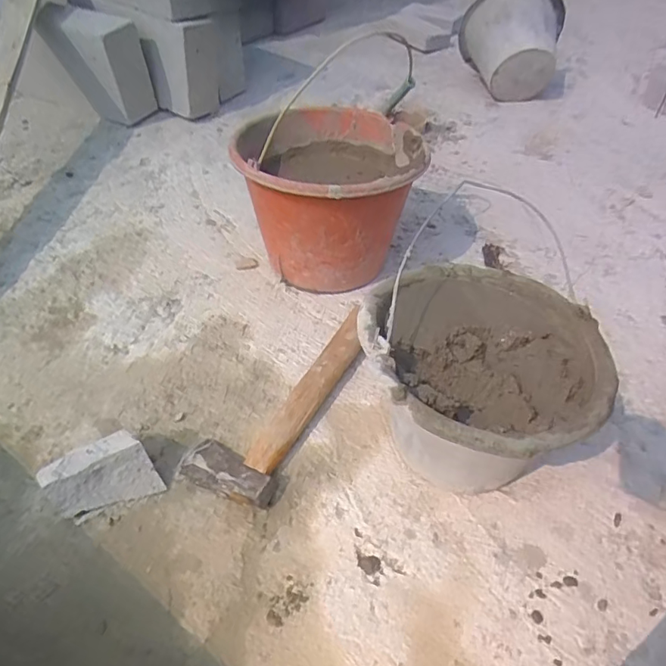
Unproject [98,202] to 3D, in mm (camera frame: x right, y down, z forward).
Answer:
(-470, -261, 1042)

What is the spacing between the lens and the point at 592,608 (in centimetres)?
49.2

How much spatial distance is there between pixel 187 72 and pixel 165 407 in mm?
926

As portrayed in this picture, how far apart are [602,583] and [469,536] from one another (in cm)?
13.0

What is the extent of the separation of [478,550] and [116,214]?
0.87 metres

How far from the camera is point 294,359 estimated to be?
0.73m

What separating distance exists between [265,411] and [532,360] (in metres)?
0.33

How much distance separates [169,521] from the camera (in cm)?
55.5

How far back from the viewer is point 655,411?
656 mm

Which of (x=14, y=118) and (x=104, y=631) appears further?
(x=14, y=118)

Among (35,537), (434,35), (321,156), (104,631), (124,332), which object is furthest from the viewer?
(434,35)

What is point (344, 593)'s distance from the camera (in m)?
0.50

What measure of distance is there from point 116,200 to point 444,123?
2.565ft

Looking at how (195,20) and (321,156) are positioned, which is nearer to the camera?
(321,156)

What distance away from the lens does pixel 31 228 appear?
3.203ft

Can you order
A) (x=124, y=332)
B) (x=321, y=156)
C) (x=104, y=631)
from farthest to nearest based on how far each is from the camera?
(x=321, y=156) → (x=124, y=332) → (x=104, y=631)

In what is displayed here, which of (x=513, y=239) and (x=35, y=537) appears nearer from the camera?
(x=35, y=537)

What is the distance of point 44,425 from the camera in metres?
0.66

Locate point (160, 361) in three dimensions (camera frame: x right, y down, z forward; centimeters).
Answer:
(-24.1, 4.0, 73.1)

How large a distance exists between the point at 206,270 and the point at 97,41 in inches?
26.72

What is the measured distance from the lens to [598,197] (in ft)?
3.30

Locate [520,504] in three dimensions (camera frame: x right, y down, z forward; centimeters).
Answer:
(20.3, 18.6, 56.5)

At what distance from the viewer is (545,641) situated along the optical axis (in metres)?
0.47
